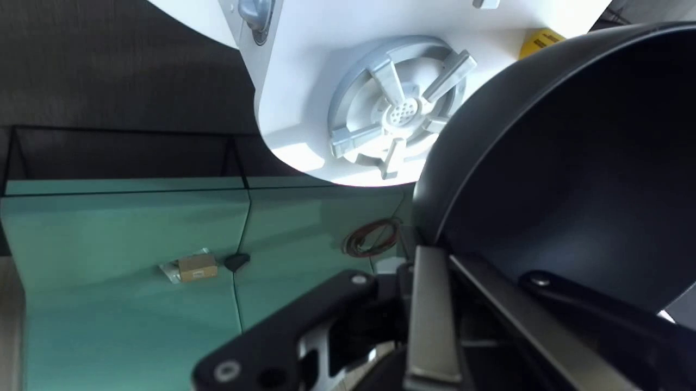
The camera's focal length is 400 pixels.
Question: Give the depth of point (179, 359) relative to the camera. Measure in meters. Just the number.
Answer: 1.55

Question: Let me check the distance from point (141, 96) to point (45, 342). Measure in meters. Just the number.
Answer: 0.94

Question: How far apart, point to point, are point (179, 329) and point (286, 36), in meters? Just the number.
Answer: 1.61

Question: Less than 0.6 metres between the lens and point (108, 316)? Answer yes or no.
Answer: No

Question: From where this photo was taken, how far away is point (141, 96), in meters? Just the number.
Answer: 1.49

